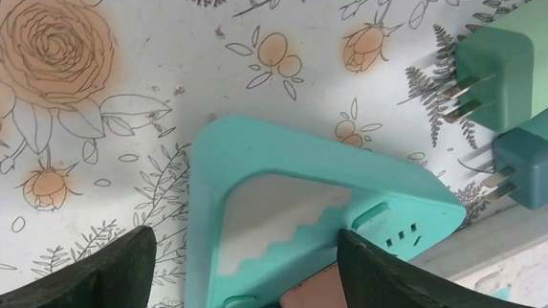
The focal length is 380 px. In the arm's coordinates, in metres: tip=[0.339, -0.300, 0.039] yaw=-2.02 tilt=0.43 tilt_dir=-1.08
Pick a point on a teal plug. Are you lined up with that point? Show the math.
Teal plug: at (503, 62)
Where the gripper would land: (244, 235)
Offset right in the image ≈ 0.105 m
Offset up in the image ≈ 0.061 m
Image right, in the arm's axes = (cos(yaw), sin(yaw)) = (cos(-2.02), sin(-2.02)) = (-0.434, -0.901)
Image up, in the arm's axes = (-sin(yaw), cos(yaw)) = (0.901, -0.434)
Move = offset right * image right + offset up * image up = 0.105 * (-0.434, -0.901) + 0.061 * (0.901, -0.434) = (0.009, -0.121) m
New position = tip + move = (0.339, -0.300) + (0.009, -0.121) = (0.348, -0.421) m
Distance to move = sqrt(0.009^2 + (-0.121)^2) = 0.121 m
Lined up (within 0.02 m)? 0.121 >= 0.02, so no
